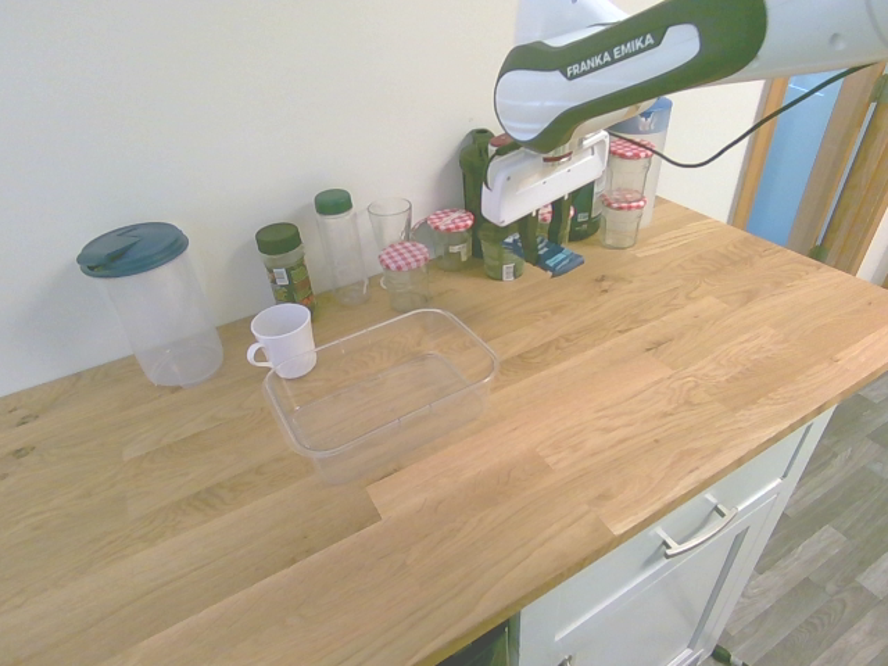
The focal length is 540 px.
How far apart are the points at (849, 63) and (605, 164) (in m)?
0.387
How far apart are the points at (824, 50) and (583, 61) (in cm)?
16.5
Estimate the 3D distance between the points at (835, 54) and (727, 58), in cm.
6.4
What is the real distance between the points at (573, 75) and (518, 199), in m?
0.230
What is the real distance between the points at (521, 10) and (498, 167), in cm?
16.2
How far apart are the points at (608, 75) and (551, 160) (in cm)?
23.8
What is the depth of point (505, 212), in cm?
67.6
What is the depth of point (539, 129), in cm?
50.4
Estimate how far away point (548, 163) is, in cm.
66.8
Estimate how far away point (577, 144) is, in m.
0.653
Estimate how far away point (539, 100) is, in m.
0.487
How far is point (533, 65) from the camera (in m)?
0.481
